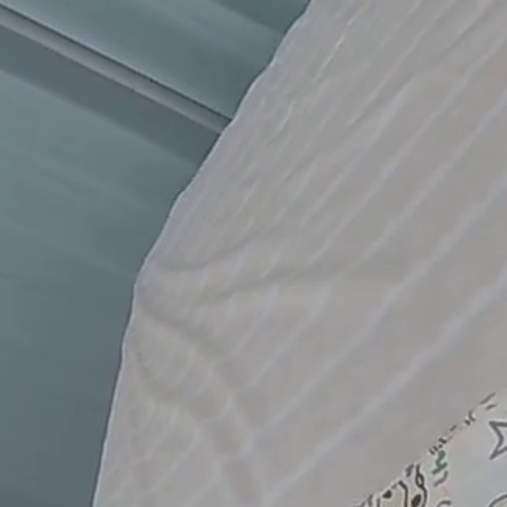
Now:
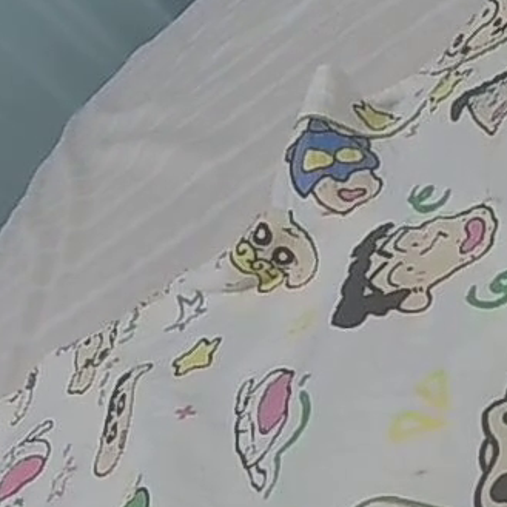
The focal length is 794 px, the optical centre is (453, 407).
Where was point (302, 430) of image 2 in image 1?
out of view
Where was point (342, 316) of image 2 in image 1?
out of view
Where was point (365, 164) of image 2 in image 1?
out of view
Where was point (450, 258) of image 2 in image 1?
out of view
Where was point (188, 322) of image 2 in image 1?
out of view
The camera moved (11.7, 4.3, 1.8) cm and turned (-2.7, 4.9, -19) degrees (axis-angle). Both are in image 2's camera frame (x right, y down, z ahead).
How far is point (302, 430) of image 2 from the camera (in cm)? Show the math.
In image 1: out of view, so can't triangulate
Depth ≈ 23.3 cm
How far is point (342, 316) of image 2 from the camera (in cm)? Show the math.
In image 1: out of view, so can't triangulate
Depth ≈ 25.4 cm
